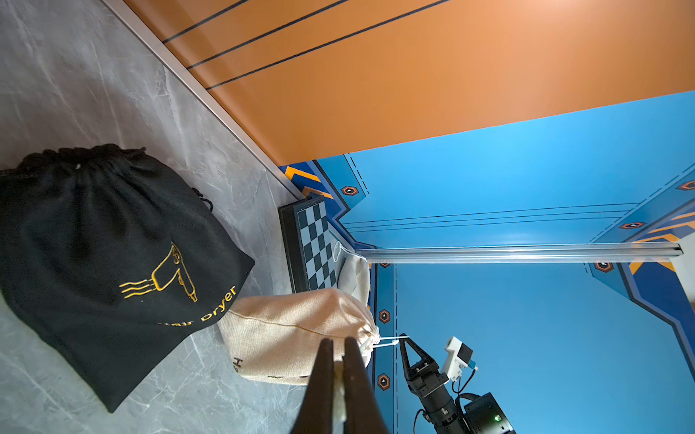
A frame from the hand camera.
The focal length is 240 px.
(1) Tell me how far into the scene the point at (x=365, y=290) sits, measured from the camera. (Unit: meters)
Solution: Close to 0.783 meters.
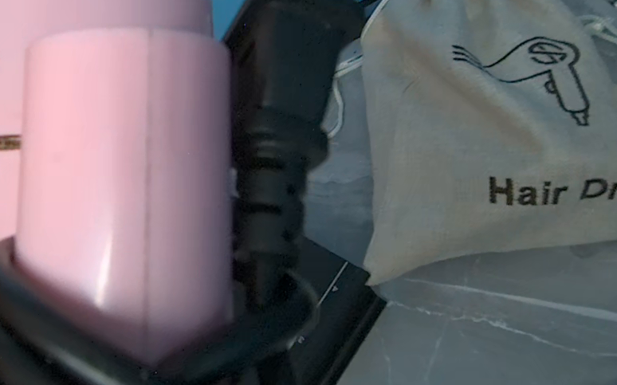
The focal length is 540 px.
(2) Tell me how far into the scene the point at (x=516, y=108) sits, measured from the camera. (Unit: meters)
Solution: Close to 0.332 meters.
